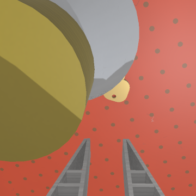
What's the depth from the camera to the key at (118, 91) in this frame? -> About 22.2 cm.
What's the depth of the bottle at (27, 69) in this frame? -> About 3.9 cm.
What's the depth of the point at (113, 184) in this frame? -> About 27.3 cm.
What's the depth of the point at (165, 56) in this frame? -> About 20.8 cm.
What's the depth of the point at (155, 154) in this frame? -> About 25.2 cm.
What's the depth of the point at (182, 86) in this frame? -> About 21.7 cm.
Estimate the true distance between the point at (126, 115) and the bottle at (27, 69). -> About 20.2 cm.
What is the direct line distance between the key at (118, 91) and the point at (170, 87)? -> About 4.8 cm.
